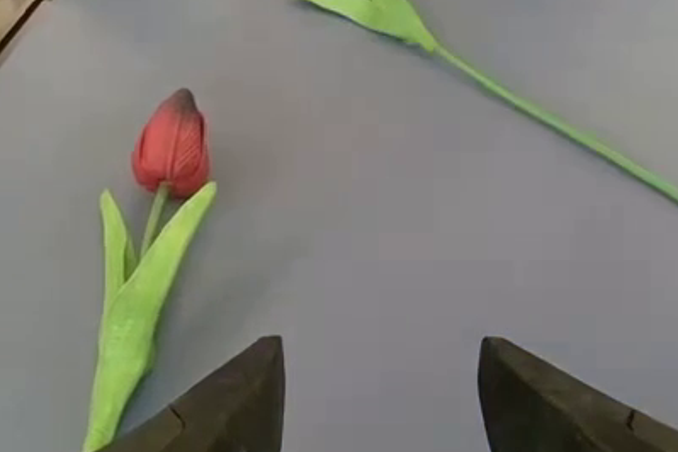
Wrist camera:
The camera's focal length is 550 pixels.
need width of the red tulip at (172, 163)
1.2 inches
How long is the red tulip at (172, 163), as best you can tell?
1.7 inches
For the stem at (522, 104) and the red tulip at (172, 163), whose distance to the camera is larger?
the stem
